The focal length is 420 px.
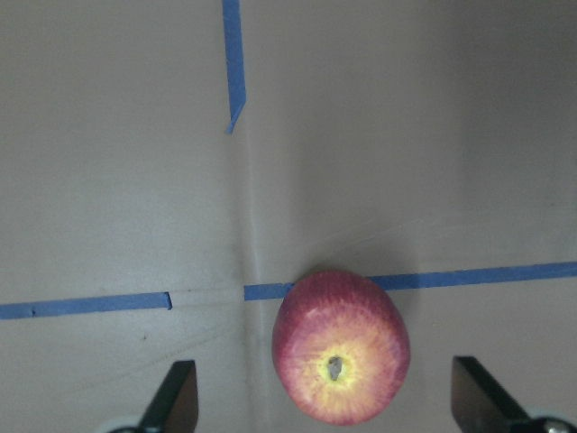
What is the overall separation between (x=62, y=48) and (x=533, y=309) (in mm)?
330

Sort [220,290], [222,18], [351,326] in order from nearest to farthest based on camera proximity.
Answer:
[351,326] → [222,18] → [220,290]

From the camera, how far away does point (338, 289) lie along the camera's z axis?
0.22 m

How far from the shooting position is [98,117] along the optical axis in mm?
247

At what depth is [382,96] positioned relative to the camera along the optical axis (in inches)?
9.81

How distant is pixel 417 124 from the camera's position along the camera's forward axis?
0.827 ft

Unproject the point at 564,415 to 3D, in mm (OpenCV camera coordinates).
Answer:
(186, 135, 282)

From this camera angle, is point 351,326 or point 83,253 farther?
point 83,253

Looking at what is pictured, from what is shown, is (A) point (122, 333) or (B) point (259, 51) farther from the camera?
(A) point (122, 333)

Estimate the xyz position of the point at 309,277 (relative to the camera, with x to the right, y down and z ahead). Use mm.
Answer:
(12, 36, 250)

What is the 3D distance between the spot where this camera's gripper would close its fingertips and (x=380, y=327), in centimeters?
5.8

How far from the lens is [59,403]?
271mm

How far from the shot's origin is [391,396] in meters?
0.21

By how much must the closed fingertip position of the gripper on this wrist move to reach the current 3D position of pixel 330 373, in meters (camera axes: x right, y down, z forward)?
(0.008, 0.020, 0.047)

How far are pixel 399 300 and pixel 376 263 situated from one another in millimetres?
29

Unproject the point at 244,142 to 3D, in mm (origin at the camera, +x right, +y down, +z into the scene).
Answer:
(-27, -44, 251)

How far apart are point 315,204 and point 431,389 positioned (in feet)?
0.48

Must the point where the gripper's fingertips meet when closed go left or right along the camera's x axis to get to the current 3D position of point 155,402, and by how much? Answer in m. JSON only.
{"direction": "left", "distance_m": 0.049}

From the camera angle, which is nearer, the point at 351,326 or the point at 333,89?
the point at 351,326

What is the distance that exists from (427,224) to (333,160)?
2.81 inches

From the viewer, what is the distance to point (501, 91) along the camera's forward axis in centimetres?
25.1

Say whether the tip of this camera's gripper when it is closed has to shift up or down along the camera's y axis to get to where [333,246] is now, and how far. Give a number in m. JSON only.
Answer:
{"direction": "up", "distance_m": 0.039}

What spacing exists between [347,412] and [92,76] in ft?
0.76

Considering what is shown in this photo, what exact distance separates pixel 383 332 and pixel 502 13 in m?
0.20

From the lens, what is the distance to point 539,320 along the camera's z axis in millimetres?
272

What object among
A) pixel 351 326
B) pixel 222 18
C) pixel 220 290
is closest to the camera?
pixel 351 326

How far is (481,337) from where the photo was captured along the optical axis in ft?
0.89
